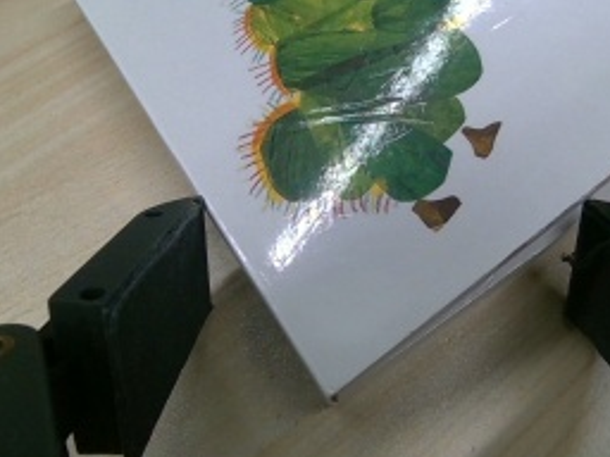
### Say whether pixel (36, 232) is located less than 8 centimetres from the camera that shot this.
no

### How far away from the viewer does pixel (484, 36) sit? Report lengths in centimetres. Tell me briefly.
Pixel (484, 36) sits 8.5 centimetres from the camera.

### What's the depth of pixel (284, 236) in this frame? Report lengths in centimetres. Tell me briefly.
Measured from the camera, pixel (284, 236) is 8.3 centimetres away.

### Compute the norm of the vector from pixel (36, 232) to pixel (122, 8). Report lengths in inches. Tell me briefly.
A straight line from pixel (36, 232) to pixel (122, 8) would be 2.1 inches long.

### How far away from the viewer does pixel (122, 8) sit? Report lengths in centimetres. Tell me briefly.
Pixel (122, 8) sits 10.9 centimetres from the camera.

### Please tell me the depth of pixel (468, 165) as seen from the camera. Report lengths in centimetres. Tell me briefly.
In this image, the depth of pixel (468, 165) is roughly 7.9 centimetres.

